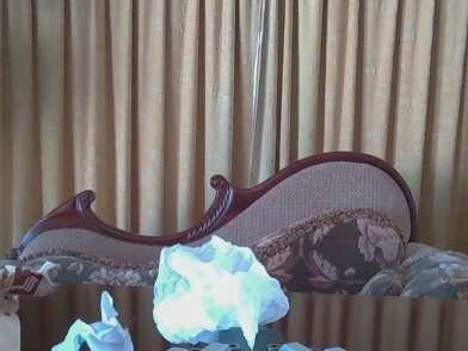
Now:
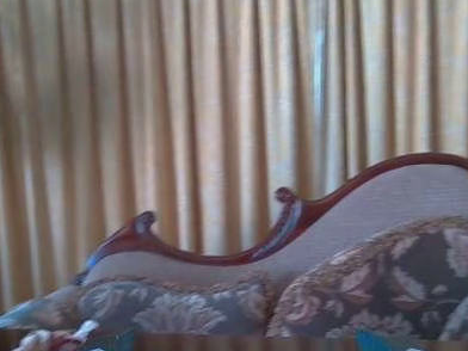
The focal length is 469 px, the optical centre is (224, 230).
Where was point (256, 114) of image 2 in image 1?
[196, 104]
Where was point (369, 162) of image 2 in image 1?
[297, 157]
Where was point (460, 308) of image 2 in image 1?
[365, 287]
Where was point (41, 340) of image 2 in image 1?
[8, 274]
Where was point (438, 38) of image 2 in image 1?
[365, 50]
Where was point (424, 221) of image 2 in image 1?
[340, 211]
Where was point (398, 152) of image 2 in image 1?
[323, 150]
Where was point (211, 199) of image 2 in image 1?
[149, 184]
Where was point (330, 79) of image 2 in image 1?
[267, 78]
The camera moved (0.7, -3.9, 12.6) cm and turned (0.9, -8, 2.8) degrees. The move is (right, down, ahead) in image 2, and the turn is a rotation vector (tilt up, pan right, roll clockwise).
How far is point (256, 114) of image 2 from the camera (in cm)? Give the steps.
Same point in image 1: (196, 104)
Lens distortion: small
With the camera's turn undone = (196, 104) rotated by (-0.9, 8, -2.8) degrees = (256, 112)
Disparity in y = 112 - 114 = -2 px, too small to triangulate
Estimated depth ≈ 231.0 cm
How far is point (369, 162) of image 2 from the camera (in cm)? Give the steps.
Same point in image 1: (297, 157)
Lens distortion: small
With the camera's turn undone = (297, 157) rotated by (-0.9, 8, -2.8) degrees = (362, 157)
Disparity in x = 362 - 369 = -7 px, too small to triangulate
Estimated depth ≈ 225.7 cm
